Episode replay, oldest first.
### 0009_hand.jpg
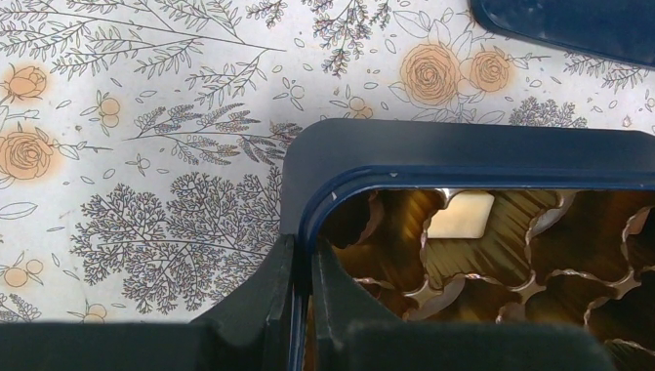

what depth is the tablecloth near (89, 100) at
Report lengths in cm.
About 22.6 cm
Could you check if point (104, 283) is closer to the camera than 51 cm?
Yes
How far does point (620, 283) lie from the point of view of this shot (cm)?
About 17.9 cm
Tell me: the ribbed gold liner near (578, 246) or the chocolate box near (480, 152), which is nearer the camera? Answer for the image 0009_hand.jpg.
The chocolate box
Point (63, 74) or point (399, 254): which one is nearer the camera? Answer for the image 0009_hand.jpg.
Point (399, 254)
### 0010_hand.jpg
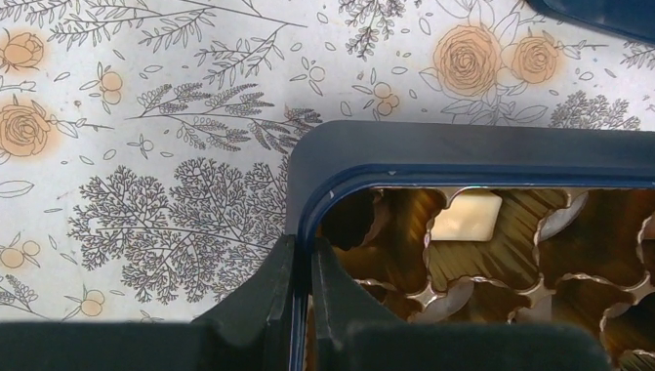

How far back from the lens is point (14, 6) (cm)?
About 20.0 cm
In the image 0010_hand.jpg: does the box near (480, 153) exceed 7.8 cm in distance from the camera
Yes
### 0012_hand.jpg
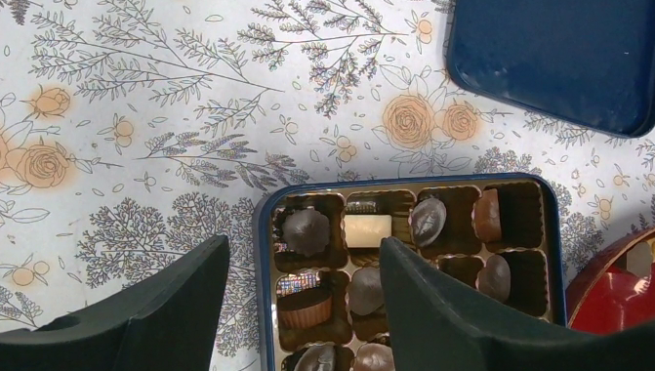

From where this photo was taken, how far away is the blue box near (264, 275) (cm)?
About 22.1 cm
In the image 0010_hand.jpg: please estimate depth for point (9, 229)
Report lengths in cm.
About 20.8 cm
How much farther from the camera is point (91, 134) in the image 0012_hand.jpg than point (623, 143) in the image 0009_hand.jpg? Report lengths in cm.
7.4 cm
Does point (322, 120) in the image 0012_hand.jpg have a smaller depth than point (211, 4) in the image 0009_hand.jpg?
No
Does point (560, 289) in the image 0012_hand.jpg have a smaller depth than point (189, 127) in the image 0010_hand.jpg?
No
